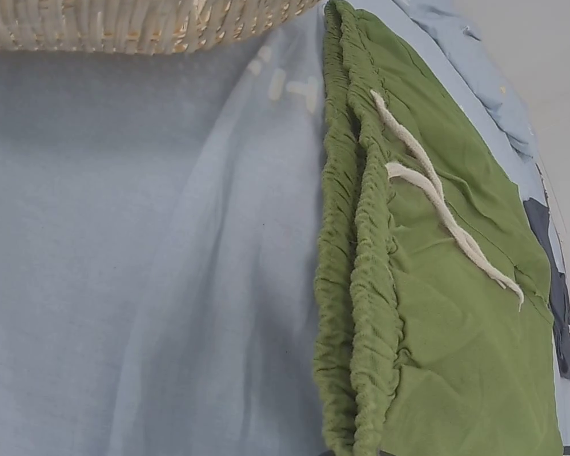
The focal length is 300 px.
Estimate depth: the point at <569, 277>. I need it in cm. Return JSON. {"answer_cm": 70.6}
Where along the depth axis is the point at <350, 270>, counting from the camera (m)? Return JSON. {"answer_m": 0.115}
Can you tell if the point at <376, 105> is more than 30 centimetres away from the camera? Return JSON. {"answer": false}
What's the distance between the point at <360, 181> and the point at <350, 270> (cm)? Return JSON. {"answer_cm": 5.2}
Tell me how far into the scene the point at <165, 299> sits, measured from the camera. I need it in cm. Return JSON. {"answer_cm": 9.8}
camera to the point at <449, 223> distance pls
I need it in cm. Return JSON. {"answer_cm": 19.1}
